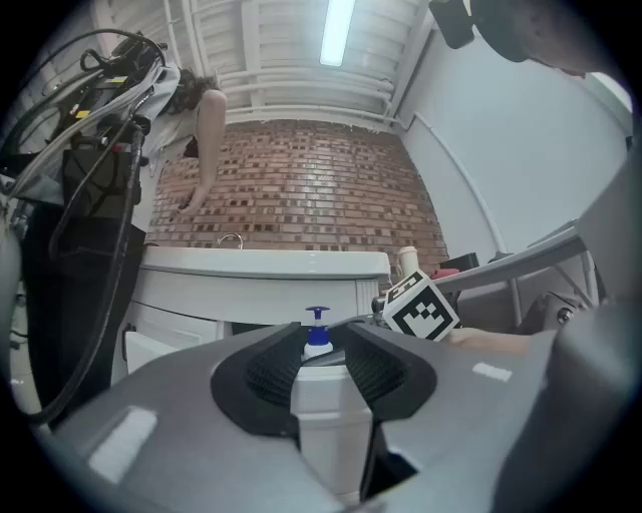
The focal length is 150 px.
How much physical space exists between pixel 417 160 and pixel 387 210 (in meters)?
0.868

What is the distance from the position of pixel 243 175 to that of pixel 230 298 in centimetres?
107.0

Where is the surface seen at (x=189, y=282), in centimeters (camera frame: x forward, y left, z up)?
(27.5, 30.1, -6.2)

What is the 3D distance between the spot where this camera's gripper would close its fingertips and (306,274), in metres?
0.179

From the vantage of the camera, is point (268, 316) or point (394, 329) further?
point (268, 316)

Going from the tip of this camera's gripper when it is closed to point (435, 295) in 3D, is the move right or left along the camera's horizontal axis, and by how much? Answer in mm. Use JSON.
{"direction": "right", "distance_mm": 98}

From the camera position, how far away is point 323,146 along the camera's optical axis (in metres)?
1.187

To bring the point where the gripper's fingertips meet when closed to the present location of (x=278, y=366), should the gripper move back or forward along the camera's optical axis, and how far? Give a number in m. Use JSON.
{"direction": "back", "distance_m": 0.029}

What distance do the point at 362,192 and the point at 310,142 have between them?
717 mm

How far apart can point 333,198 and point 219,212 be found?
773 mm

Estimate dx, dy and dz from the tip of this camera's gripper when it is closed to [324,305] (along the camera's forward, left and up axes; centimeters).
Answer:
(18.3, 0.4, -4.8)

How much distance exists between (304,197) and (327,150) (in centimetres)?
59.3

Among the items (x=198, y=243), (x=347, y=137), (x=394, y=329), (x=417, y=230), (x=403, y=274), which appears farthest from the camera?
(x=347, y=137)

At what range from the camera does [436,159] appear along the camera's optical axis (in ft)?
3.365

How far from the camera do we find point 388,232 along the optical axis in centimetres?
93.8

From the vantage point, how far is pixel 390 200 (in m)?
1.041

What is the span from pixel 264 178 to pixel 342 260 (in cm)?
100.6

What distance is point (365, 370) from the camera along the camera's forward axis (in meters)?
0.084

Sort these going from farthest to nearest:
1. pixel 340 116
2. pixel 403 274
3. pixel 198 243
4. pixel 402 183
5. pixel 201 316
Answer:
pixel 340 116, pixel 402 183, pixel 198 243, pixel 403 274, pixel 201 316

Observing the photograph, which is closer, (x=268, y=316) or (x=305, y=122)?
(x=268, y=316)

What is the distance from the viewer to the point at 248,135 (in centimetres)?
118.3

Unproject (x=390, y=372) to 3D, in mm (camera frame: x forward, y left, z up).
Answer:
(61, -34, -60)

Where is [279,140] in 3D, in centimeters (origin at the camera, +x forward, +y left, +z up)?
(117.2, 39.6, 105.0)

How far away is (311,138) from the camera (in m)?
1.218

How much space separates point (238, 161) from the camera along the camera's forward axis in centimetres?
104.3

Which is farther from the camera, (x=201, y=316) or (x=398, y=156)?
(x=398, y=156)

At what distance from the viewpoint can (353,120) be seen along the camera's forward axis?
1448 millimetres
